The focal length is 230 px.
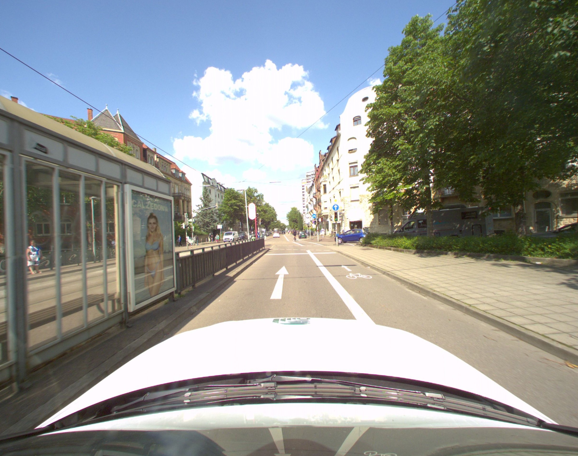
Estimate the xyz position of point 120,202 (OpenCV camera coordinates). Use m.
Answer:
(-2.50, -0.37, 3.43)

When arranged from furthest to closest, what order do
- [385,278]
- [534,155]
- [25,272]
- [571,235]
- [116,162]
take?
1. [534,155]
2. [571,235]
3. [385,278]
4. [116,162]
5. [25,272]

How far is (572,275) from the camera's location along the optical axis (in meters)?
5.50

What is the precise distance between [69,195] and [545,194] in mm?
30316

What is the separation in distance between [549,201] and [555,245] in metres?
19.0

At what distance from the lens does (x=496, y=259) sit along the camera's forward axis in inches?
326

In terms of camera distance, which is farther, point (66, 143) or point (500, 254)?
point (500, 254)

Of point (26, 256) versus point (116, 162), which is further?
point (116, 162)

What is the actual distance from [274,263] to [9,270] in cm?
893

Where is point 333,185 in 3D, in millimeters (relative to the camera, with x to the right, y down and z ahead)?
(8086, -7595, 41685)

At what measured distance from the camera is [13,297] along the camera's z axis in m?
2.03

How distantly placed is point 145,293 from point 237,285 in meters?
2.88

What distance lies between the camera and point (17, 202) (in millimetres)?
2100

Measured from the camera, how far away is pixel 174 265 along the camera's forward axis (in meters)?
4.69

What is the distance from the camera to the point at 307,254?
1456 centimetres

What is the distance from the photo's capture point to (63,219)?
8.11ft

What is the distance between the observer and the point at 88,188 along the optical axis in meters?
2.83

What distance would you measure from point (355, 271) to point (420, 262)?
2773mm

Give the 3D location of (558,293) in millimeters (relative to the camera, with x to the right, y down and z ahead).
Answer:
(5160, 1237, 4441)

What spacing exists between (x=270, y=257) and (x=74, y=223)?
11019 mm

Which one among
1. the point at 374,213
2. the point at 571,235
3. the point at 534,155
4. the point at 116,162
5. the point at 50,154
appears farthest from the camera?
the point at 374,213

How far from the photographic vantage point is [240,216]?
6802 centimetres

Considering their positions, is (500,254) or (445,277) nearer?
(445,277)
